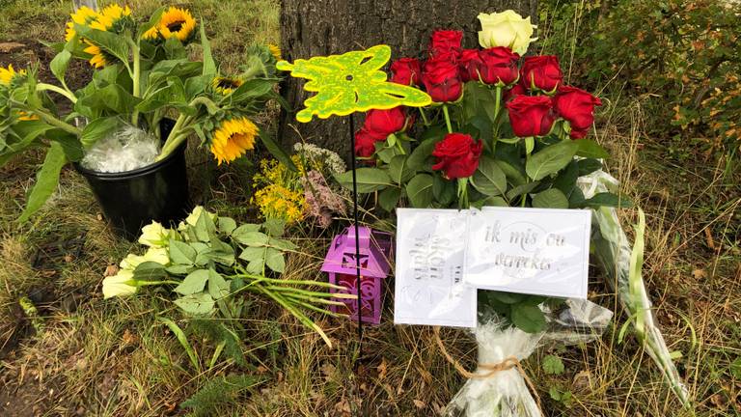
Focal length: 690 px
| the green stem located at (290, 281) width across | 0.6 cm |
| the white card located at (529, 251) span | 15.8 cm |
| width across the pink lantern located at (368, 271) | 9.8 cm |
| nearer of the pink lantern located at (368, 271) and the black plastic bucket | the pink lantern |
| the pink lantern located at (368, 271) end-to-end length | 14.4 cm |
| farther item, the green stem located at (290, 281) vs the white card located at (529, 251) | the green stem |
